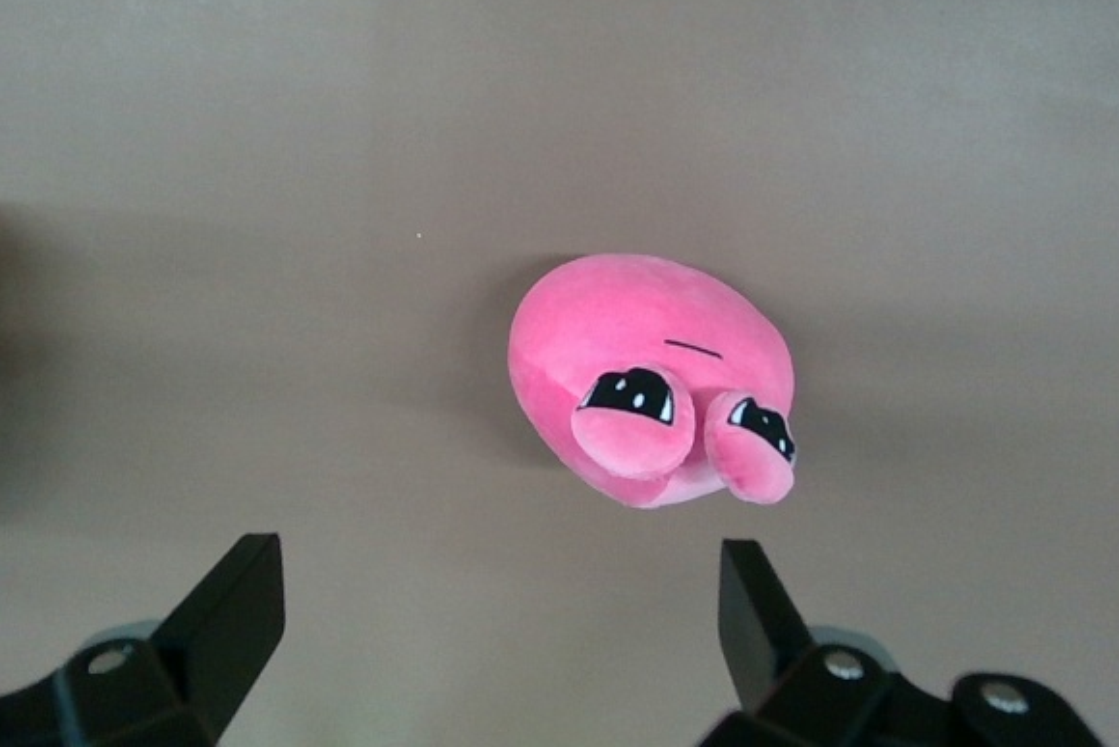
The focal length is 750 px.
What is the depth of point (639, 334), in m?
0.421
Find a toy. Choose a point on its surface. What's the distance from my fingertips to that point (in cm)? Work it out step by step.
Where the fingertips would meet: at (509, 558), depth ≈ 16.4 cm
Toy: at (651, 375), depth ≈ 39.0 cm
Ahead = object depth - fingertip depth = 39.0 - 16.4 = 22.6 cm
Right of the fingertips ≈ 5.9 cm
Down from the fingertips ≈ -1.4 cm
Distance = √(ahead² + right² + down²) = √(22.6² + 5.9² + (-1.4)²) = 23.4 cm
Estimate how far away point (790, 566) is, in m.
0.595
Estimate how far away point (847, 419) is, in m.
0.570
